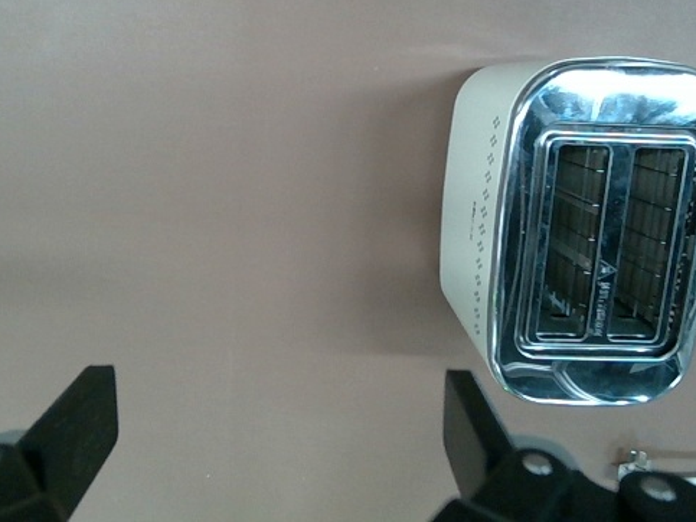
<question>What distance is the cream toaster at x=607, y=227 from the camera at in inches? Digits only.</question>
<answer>14.8</answer>
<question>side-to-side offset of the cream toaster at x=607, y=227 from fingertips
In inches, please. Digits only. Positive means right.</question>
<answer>8.1</answer>
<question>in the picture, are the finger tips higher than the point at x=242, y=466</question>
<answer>yes</answer>
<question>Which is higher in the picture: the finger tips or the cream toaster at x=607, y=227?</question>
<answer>the cream toaster at x=607, y=227</answer>
